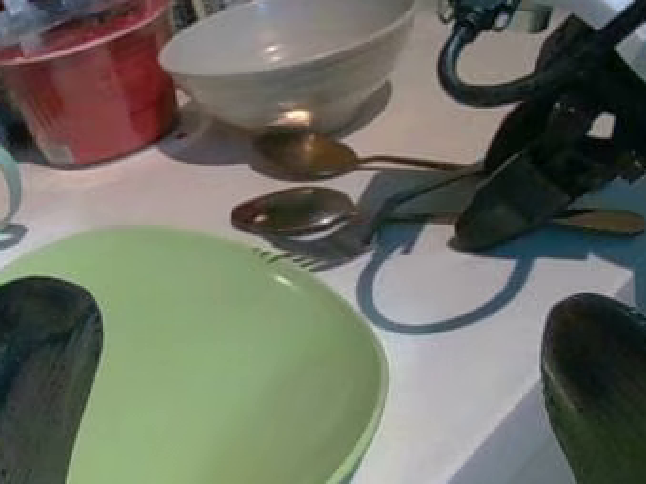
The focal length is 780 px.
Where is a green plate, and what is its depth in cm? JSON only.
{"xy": [233, 416], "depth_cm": 28.1}
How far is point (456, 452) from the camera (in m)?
0.25
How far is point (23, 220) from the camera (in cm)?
46.8
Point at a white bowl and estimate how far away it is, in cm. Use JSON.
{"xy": [313, 63], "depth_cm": 40.2}
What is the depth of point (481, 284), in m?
0.31
